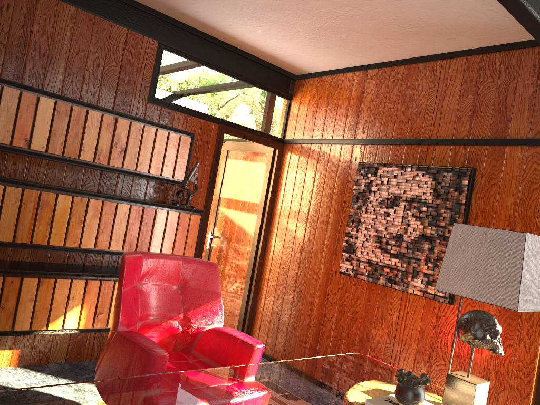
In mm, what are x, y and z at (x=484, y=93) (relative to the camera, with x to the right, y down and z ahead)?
(1378, -698, 2999)

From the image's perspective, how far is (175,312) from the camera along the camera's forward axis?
2483 mm

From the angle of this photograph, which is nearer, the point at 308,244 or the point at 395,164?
the point at 395,164

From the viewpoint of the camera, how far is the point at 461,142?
305 centimetres

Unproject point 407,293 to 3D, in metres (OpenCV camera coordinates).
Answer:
(0.94, 0.63, 3.20)

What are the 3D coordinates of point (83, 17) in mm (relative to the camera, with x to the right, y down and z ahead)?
(-1235, -1228, 3099)

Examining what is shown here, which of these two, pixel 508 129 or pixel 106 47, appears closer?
pixel 508 129

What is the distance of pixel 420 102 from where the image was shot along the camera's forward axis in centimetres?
334

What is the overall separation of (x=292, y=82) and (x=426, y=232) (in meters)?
2.00

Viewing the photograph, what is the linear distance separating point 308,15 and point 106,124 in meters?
1.47

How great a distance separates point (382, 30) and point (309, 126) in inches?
49.1

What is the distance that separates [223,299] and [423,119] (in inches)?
97.9

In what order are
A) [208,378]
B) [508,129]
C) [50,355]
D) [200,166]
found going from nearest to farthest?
1. [208,378]
2. [508,129]
3. [50,355]
4. [200,166]

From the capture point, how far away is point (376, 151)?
11.7ft

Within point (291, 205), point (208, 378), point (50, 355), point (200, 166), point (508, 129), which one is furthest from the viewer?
point (291, 205)

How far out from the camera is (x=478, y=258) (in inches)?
68.8

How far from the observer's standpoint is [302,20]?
312 cm

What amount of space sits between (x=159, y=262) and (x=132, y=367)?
65 cm

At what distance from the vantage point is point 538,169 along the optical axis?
8.85ft

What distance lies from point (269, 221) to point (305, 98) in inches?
46.0

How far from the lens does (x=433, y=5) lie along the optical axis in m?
2.61

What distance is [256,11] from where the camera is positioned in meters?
3.11

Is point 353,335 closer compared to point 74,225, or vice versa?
point 74,225
